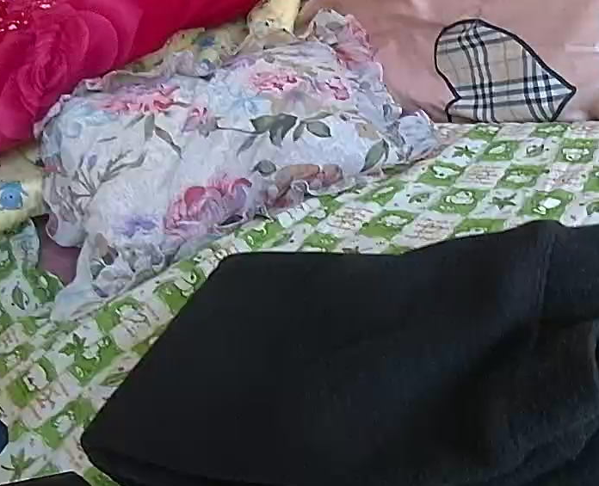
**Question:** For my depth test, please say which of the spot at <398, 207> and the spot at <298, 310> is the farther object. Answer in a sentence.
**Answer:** The spot at <398, 207> is deeper.

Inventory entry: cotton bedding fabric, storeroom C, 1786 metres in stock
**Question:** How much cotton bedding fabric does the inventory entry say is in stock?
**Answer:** The entry lists 1786 metres of cotton bedding fabric in stock.

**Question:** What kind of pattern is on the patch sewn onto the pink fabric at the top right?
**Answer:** The patch has a beige plaid pattern with dark and white crossing lines.

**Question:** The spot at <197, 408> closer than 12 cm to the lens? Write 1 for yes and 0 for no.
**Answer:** 0

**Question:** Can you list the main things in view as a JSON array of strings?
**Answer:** ["black cloth", "floral ruffled pillow", "green and white sheet", "pink fabric with a patch", "red fabric with a rose design", "yellow patterned fabric"]

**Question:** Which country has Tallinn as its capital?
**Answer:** Estonia

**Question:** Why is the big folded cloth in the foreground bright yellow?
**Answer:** The big cloth in the foreground is actually black, not yellow.

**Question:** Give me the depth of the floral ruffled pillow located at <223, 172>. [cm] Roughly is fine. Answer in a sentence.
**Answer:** Its depth is about 54 cm.

